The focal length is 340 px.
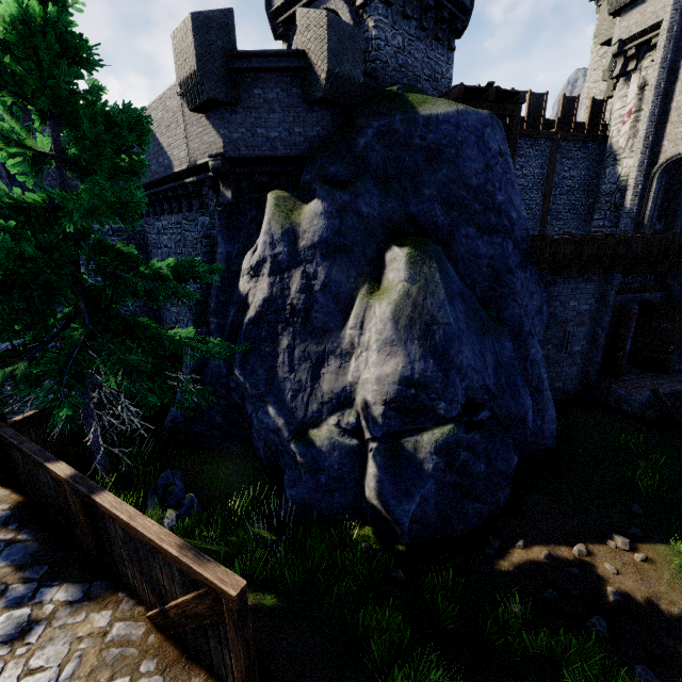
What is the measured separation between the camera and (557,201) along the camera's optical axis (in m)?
18.3

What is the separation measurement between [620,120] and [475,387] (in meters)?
17.9

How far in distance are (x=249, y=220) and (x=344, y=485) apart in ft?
27.0

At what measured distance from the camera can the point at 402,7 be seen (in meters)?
11.2

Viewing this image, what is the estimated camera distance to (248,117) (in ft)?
32.0

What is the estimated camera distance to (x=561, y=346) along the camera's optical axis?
12.0 metres

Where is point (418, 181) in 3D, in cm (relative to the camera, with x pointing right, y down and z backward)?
(214, -441, -945)

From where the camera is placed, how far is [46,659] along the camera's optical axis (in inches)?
150

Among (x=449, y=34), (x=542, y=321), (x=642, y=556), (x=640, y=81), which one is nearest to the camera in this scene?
(x=642, y=556)

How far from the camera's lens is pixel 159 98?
12008 mm

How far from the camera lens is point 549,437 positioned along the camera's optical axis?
9.77 m

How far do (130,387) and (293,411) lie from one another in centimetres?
377

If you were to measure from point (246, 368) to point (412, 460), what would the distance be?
4.51m

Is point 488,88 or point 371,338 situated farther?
point 488,88

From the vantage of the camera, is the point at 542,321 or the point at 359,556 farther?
the point at 542,321

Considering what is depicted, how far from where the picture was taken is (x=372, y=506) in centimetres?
746

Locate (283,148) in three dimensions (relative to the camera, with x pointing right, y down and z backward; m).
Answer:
(-1.67, -5.64, -10.00)

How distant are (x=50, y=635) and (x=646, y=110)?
24018mm

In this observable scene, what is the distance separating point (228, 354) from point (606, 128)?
23932 millimetres

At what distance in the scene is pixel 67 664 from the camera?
12.4 ft

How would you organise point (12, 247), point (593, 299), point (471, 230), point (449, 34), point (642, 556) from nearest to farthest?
point (12, 247) → point (642, 556) → point (471, 230) → point (593, 299) → point (449, 34)

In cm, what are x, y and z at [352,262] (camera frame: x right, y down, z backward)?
(28, -196, -853)

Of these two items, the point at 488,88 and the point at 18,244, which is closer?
the point at 18,244
